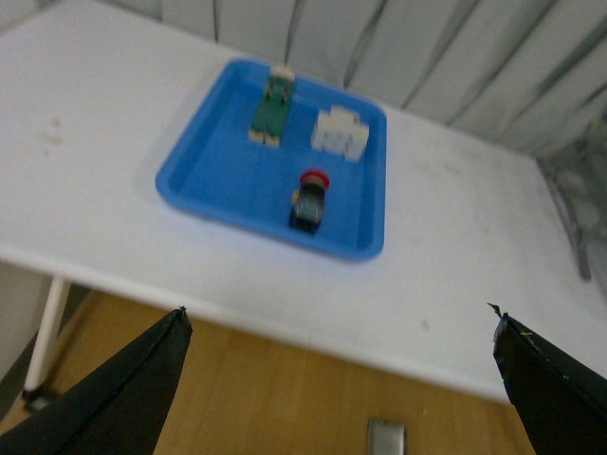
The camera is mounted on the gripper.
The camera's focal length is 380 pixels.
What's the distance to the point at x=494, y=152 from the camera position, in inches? Roughly 27 in.
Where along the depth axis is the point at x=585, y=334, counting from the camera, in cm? Maybe 48 cm.
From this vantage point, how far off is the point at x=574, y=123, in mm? The depth is 631 mm.
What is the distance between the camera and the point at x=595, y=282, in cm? 54 cm, roughly.
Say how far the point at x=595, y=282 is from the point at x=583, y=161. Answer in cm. Looks like 21 cm.
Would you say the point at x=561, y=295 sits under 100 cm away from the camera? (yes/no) Yes.
